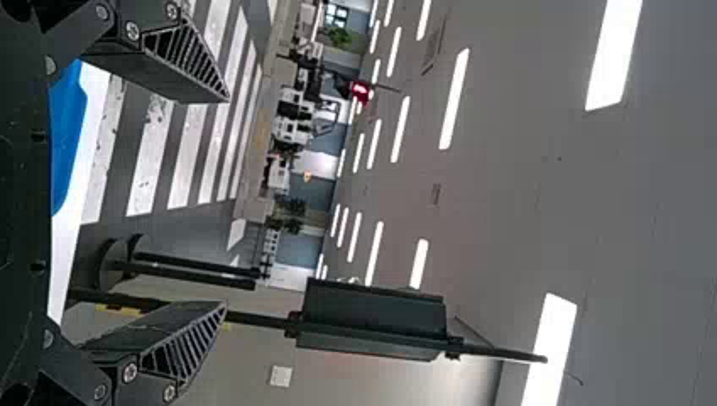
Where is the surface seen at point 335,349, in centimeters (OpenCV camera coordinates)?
(-11.2, 70.4, 173.1)

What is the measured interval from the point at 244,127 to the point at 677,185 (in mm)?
5026

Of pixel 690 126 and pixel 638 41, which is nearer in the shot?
pixel 690 126

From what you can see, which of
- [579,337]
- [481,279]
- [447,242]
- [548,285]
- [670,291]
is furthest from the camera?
[447,242]

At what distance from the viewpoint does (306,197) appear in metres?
9.109

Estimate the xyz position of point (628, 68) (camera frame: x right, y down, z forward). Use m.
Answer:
(1.512, -0.747, 2.040)

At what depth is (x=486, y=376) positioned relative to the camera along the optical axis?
2.494m

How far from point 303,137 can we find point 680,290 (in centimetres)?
740.8

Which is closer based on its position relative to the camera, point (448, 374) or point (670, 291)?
point (670, 291)

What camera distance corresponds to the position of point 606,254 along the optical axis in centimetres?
194.5

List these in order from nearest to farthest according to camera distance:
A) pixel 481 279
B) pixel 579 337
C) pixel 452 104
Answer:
pixel 579 337
pixel 481 279
pixel 452 104

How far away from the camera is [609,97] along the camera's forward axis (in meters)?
2.132

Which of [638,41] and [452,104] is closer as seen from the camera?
[638,41]

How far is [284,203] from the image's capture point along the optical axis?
905.1 centimetres

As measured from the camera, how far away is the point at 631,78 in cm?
200.2

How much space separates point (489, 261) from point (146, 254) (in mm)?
2574

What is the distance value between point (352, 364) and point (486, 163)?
6.983ft

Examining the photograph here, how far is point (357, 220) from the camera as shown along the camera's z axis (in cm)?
834.9

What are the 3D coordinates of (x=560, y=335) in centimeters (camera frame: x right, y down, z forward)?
(117.3, 78.8, 211.9)

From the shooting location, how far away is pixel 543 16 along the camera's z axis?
293.0 centimetres

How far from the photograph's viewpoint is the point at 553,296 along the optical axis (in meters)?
2.242

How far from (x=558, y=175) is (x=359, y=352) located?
173.1 cm

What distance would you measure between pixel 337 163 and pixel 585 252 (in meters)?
7.442
